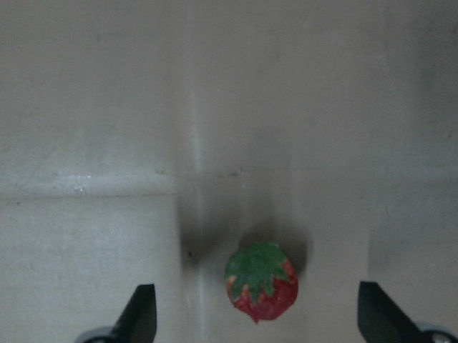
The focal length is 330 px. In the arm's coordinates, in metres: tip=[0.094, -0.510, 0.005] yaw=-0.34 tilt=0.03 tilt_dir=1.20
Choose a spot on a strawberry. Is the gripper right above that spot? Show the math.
Strawberry: pixel (261, 278)
Going straight down, the gripper lands at: (255, 291)
Gap right in the image ≈ 0.001 m
Gap up in the image ≈ 0.014 m
Image right, in the arm's axes = (cos(yaw), sin(yaw)) = (cos(-0.34), sin(-0.34)) = (0.943, -0.333)
Image up, in the arm's axes = (-sin(yaw), cos(yaw)) = (0.333, 0.943)
Move = gap right * image right + gap up * image up = 0.001 * (0.943, -0.333) + 0.014 * (0.333, 0.943) = (0.006, 0.013) m
New position = tip + move = (0.094, -0.510) + (0.006, 0.013) = (0.100, -0.497) m
Length of the move = sqrt(0.006^2 + 0.013^2) = 0.014 m
Lined up (within 0.02 m)? 0.014 < 0.02, so yes
